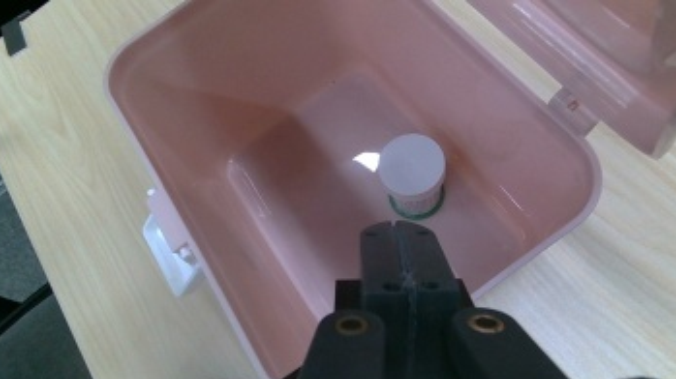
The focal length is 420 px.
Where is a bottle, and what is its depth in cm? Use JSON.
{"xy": [413, 173], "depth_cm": 25.1}
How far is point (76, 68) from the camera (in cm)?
41.2
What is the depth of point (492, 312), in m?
0.077
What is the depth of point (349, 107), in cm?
33.5
